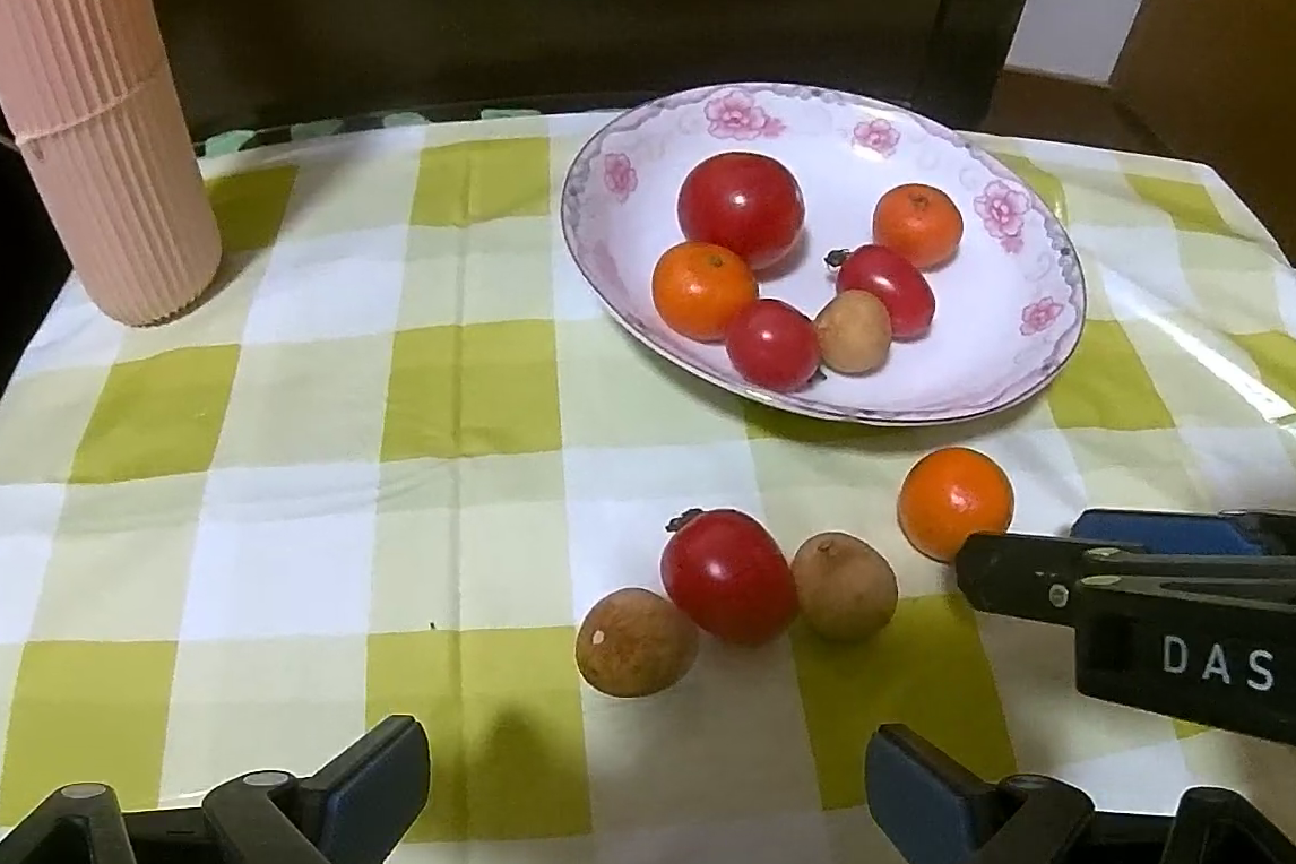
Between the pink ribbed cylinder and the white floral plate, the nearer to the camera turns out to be the pink ribbed cylinder.
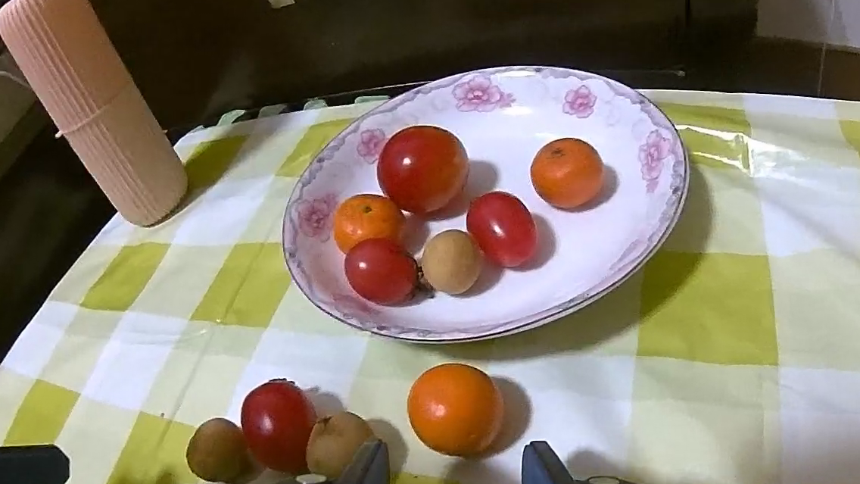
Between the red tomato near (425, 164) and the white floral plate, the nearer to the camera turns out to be the red tomato.
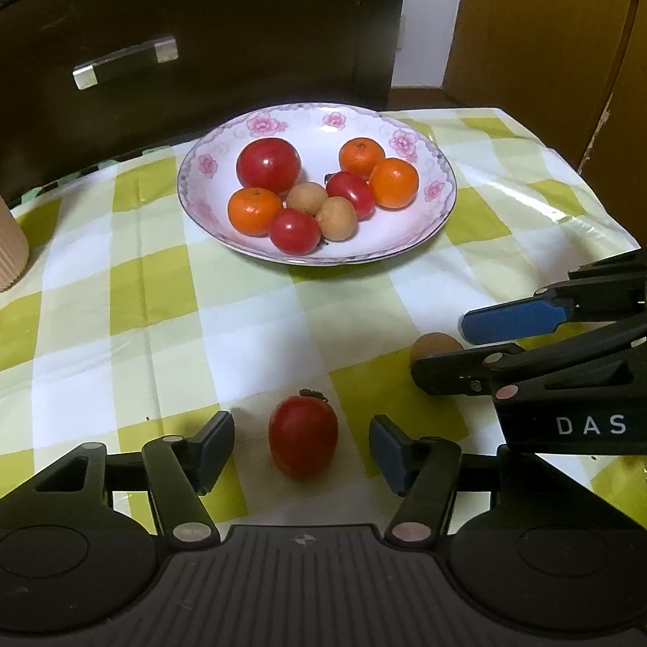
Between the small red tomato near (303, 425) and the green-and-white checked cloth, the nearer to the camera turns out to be the small red tomato.
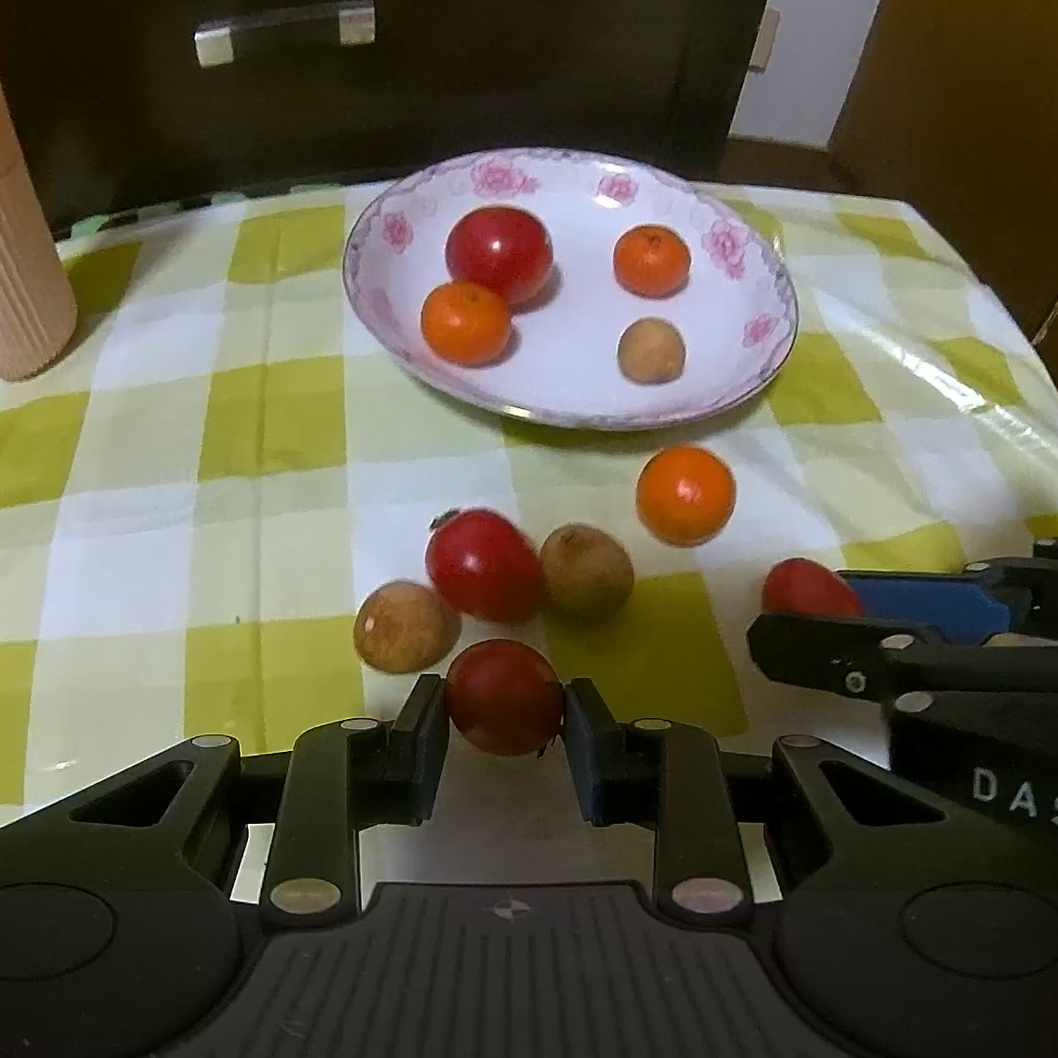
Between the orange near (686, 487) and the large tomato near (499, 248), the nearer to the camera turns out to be the orange.
